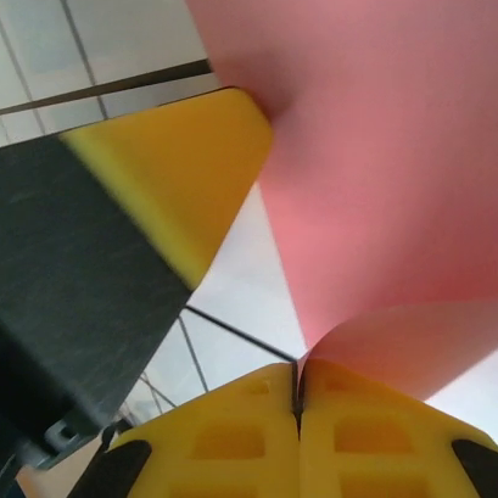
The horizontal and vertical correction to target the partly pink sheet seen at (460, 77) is 1.1 inches right and 2.2 inches up.
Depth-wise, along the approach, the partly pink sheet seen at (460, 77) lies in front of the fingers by 0.6 inches.
